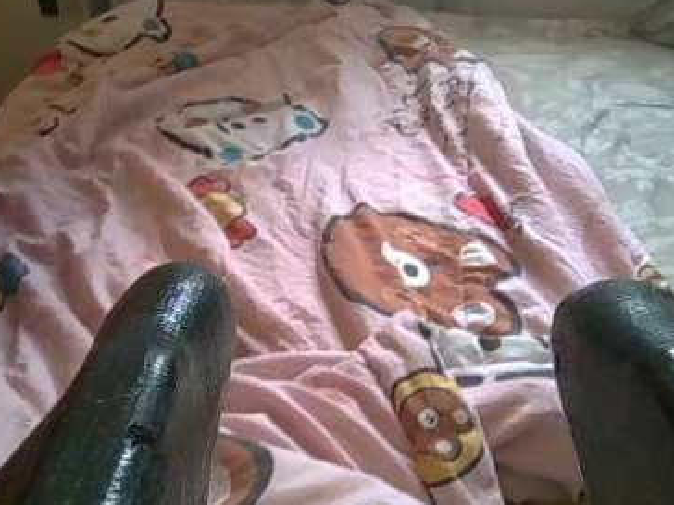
Question: Find the depth of the spot at pixel [24, 446].
Answer: About 2.6 inches

Question: Give me the depth of the spot at pixel [215, 337].
Answer: About 3.7 inches

Question: Is the camera more than 23 inches away from the spot at pixel [484, 404]?
Answer: No

Question: How far off is the spot at pixel [519, 472] from whoever took this picture?
Answer: About 17.1 inches

Question: For the log: distance between the spot at pixel [313, 185] and the spot at pixel [215, 337]?
Answer: About 25.8 inches

